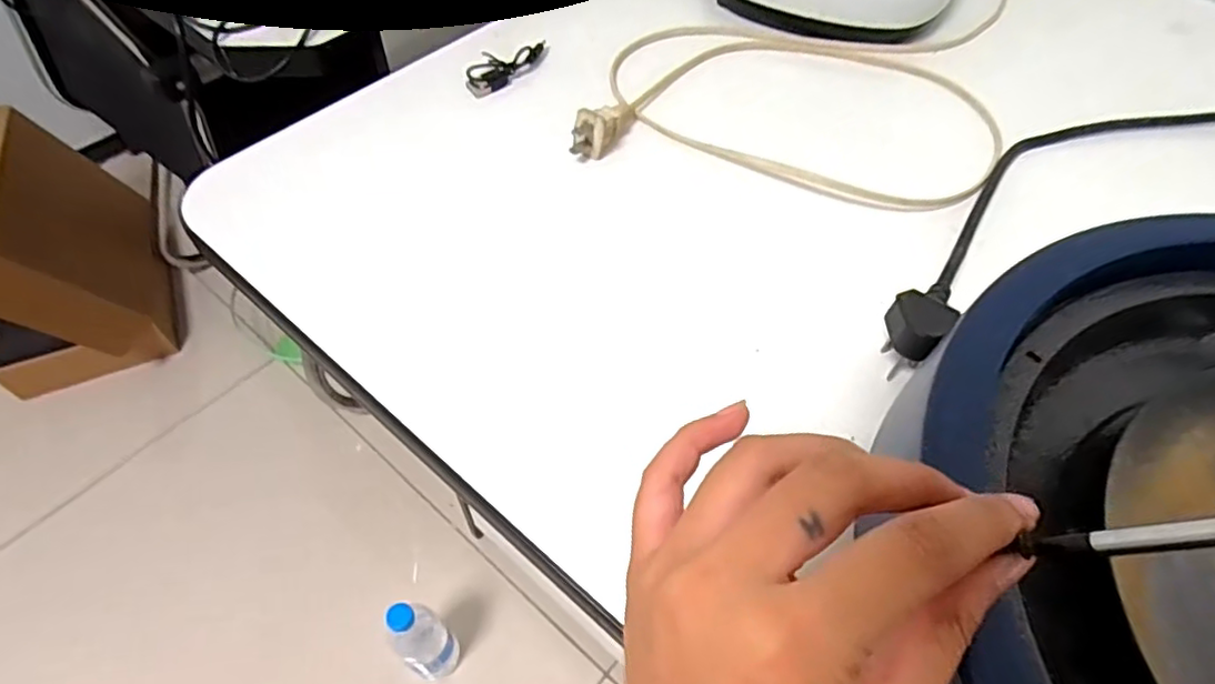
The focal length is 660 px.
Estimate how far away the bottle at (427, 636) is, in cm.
82.3
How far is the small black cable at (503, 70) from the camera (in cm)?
45.8
